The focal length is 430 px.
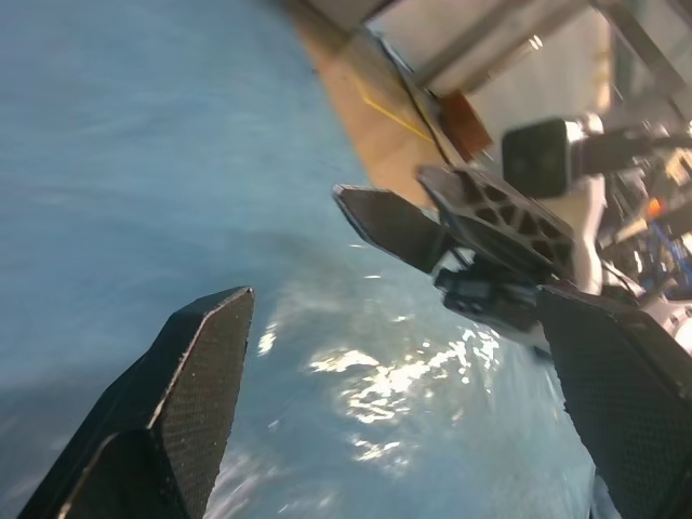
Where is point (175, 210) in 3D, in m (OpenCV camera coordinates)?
(-0.079, -0.024, 0.194)

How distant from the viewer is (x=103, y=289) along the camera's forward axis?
0.15 m

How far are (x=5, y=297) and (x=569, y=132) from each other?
229 mm

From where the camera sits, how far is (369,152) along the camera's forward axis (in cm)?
45.4

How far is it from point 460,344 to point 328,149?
207 millimetres

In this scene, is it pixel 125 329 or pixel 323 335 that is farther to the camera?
pixel 323 335

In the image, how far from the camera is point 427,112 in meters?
0.88

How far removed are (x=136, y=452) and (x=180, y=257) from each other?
0.13 metres

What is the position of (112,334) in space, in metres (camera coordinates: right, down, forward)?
(-0.080, 0.025, 0.143)

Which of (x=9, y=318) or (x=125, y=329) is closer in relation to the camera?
(x=9, y=318)

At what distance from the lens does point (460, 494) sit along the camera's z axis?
259 millimetres

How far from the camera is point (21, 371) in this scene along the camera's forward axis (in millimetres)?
118

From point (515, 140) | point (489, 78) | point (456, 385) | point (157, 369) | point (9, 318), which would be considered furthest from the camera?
point (489, 78)

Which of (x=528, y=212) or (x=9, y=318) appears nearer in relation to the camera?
(x=9, y=318)

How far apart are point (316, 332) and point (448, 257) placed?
85 millimetres

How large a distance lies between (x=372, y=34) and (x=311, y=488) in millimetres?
888

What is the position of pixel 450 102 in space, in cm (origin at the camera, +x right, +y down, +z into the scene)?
(22.0, -34.6, 91.8)

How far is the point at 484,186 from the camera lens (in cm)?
16.7

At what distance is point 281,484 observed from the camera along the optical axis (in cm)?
16.4

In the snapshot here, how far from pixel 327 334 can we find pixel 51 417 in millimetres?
139

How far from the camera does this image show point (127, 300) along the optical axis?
0.15m

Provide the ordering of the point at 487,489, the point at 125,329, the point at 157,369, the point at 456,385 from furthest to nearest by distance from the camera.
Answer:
the point at 456,385, the point at 487,489, the point at 125,329, the point at 157,369

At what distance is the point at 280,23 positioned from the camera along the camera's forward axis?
1.467 ft
